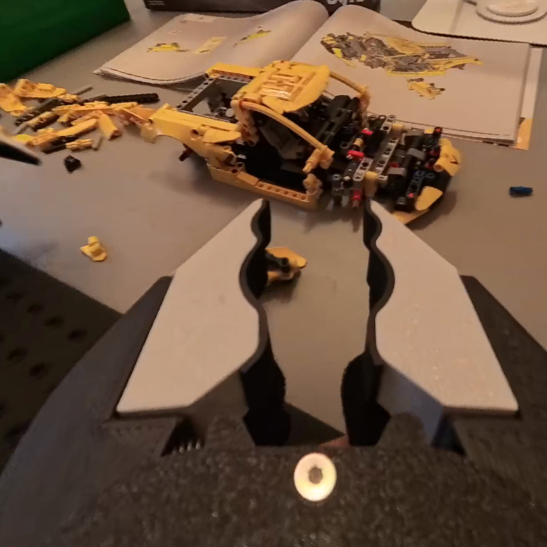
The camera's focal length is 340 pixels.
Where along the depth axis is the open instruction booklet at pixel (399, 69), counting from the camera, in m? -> Looks like 0.348 m.
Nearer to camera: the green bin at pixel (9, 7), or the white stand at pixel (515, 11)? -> The white stand is closest.
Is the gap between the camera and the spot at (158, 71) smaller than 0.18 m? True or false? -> false
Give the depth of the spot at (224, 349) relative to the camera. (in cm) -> I'd estimate 7.7 cm.
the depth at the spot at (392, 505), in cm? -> Roughly 4.8 cm from the viewpoint.
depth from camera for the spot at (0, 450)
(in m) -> It's roughly 0.195 m from the lens.
